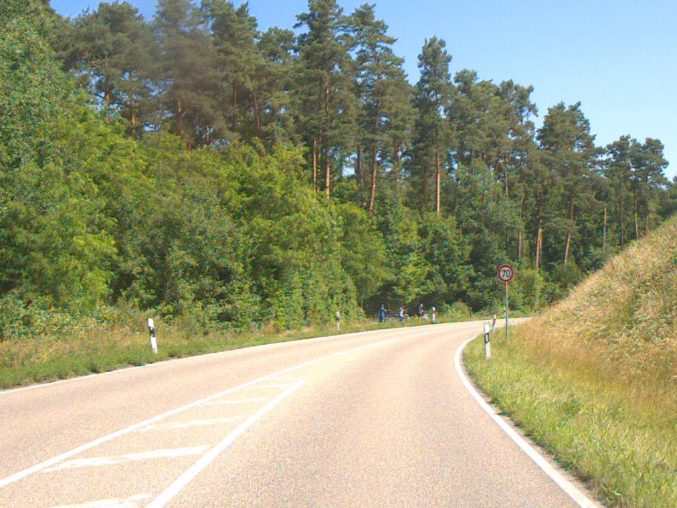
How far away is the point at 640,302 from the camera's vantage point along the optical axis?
3230 cm

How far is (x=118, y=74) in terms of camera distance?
78095 mm

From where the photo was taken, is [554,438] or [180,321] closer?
[554,438]

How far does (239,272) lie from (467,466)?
41.8 metres

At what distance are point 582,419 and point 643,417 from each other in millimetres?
1240

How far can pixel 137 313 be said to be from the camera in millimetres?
44241

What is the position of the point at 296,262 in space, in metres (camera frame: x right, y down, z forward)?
(-2.15, 0.41, 55.19)

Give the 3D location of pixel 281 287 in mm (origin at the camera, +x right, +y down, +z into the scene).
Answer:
(-2994, 1720, 57768)

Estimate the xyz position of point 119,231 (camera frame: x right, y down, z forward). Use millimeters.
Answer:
(-9478, -893, 47298)

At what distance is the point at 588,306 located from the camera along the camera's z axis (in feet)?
123

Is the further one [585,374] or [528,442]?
[585,374]

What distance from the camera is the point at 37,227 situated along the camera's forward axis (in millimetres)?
37215

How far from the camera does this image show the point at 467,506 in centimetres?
826

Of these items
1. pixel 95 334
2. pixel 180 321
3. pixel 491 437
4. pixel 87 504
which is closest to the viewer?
pixel 87 504

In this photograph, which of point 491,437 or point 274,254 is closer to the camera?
point 491,437

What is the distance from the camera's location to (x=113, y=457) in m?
10.7

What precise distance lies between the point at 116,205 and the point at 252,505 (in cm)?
3886

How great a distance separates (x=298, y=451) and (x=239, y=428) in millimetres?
2181

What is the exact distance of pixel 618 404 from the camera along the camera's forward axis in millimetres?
15786

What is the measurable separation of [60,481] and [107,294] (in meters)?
33.7

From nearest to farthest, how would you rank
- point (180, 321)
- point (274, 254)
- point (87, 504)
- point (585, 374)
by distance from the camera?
point (87, 504)
point (585, 374)
point (180, 321)
point (274, 254)

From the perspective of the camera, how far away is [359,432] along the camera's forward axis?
13.1 m

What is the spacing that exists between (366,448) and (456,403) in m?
5.85
